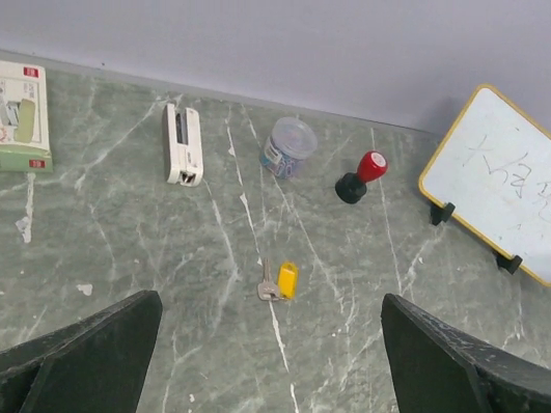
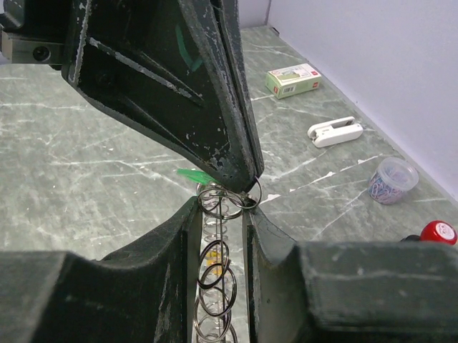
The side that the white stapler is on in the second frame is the right.
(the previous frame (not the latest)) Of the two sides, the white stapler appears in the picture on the left.
